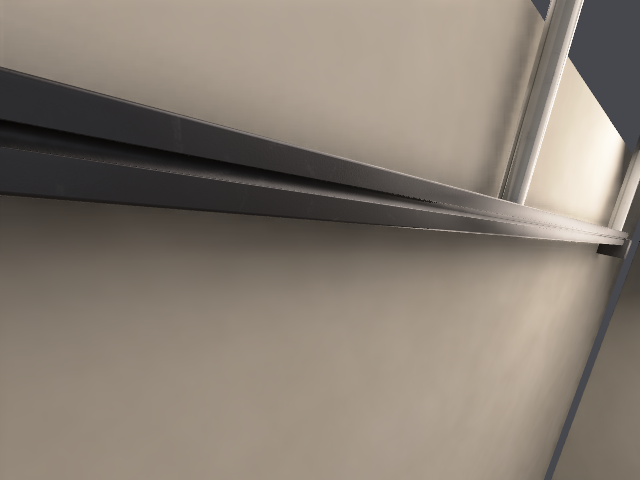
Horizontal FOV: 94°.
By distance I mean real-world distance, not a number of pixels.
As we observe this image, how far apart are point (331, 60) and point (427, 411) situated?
19.74 inches

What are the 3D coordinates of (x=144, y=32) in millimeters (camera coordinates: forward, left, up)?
(149, 88, 104)

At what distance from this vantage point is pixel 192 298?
0.20 m

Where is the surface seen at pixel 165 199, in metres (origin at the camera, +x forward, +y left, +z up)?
(0.126, 0.065, 0.017)

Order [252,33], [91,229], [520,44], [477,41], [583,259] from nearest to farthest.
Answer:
[91,229]
[252,33]
[477,41]
[520,44]
[583,259]

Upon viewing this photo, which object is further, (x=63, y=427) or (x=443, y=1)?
(x=443, y=1)

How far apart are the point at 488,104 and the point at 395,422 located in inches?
16.98

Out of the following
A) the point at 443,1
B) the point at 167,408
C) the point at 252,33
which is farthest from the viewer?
the point at 443,1

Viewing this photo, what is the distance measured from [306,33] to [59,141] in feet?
0.53

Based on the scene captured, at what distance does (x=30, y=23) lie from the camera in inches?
4.95

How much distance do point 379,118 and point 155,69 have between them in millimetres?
172

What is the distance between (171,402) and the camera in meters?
0.21

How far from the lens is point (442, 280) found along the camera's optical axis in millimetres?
395

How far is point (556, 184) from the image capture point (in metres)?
0.57

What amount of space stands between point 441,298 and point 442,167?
17.9 centimetres

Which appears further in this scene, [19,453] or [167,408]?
[167,408]

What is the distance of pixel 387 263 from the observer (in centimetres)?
31.4

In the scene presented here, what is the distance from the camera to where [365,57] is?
9.17 inches

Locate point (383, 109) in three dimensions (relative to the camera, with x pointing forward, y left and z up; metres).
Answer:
(0.257, -0.055, 0.113)

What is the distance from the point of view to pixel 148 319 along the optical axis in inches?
7.23

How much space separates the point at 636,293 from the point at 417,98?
5.659 feet

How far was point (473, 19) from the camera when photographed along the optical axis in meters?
0.30

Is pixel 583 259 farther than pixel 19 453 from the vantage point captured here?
Yes
